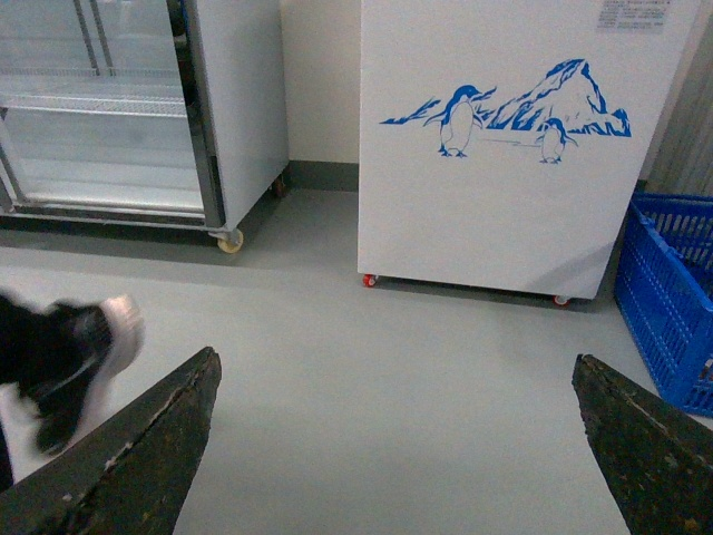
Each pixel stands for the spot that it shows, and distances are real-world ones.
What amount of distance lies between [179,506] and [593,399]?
8.6cm

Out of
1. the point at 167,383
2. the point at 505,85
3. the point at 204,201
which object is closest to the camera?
the point at 167,383

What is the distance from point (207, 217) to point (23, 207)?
1.402 feet

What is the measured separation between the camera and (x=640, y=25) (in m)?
0.64

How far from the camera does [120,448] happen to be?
68mm

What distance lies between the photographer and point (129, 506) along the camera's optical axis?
6.8cm

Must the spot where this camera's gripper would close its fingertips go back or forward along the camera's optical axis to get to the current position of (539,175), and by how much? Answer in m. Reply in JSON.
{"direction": "forward", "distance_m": 0.681}

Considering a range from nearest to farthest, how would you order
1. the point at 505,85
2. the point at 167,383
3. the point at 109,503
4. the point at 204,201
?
the point at 109,503, the point at 167,383, the point at 505,85, the point at 204,201

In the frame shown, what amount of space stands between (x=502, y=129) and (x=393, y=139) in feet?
0.61

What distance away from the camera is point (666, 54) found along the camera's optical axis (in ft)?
2.14

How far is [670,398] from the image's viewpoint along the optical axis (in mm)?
698

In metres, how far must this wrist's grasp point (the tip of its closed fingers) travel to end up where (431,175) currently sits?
0.75

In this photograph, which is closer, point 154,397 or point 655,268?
point 154,397

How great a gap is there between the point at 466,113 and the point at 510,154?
0.11 metres

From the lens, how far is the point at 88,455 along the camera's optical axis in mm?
66

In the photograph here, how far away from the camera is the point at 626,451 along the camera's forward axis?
82 millimetres

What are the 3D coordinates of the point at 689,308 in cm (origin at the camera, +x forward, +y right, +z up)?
(68.7, 52.0, -5.3)

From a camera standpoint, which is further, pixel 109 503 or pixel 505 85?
pixel 505 85

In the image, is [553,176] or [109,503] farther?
[553,176]

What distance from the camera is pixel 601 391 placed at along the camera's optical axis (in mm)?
89

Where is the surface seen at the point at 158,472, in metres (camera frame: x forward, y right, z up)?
(0.076, -0.034, -0.034)

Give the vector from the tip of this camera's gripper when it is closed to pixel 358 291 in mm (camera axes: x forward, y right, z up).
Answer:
(911, -4, -18)

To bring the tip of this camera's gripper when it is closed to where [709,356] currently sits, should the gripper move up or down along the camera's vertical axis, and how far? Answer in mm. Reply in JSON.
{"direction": "down", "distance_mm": 98}

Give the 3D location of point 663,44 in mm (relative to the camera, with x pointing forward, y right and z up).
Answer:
(648, 452, 338)

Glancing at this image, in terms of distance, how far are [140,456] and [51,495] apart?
13 mm

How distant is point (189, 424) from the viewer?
3.36 inches

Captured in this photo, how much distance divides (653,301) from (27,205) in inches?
50.77
